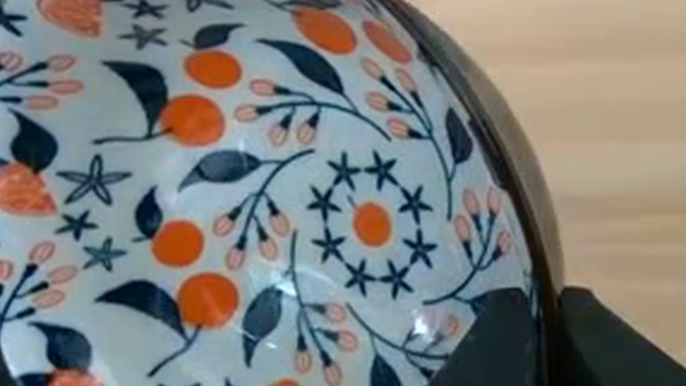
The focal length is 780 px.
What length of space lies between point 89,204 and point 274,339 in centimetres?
4.8

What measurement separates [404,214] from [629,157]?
15.2 cm

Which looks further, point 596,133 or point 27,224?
point 596,133

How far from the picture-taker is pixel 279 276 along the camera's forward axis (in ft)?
0.518

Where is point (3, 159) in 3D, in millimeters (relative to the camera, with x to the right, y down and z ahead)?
(-66, -7, 169)

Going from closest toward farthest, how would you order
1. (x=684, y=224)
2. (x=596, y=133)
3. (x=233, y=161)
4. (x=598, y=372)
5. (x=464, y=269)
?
(x=598, y=372), (x=464, y=269), (x=233, y=161), (x=684, y=224), (x=596, y=133)

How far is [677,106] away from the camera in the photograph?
0.256m

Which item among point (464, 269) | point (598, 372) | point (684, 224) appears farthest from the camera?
point (684, 224)

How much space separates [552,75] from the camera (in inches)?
11.40

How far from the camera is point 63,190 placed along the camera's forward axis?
17.0 cm

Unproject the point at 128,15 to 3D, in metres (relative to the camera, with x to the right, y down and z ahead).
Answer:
(-0.039, -0.033, 0.155)

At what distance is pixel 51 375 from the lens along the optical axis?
16.8 centimetres

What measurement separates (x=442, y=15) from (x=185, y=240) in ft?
0.643

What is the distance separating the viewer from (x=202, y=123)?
163 mm

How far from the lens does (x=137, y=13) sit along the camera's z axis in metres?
0.154

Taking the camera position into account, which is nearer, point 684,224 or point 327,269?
point 327,269

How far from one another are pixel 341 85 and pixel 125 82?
0.046m

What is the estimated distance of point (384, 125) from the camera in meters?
0.142

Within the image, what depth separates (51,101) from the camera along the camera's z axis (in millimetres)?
165

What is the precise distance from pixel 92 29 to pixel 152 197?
0.035m

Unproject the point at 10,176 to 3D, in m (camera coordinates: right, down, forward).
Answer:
(-0.065, -0.003, 0.170)

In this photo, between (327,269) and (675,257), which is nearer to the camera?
(327,269)

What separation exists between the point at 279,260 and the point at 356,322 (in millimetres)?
21
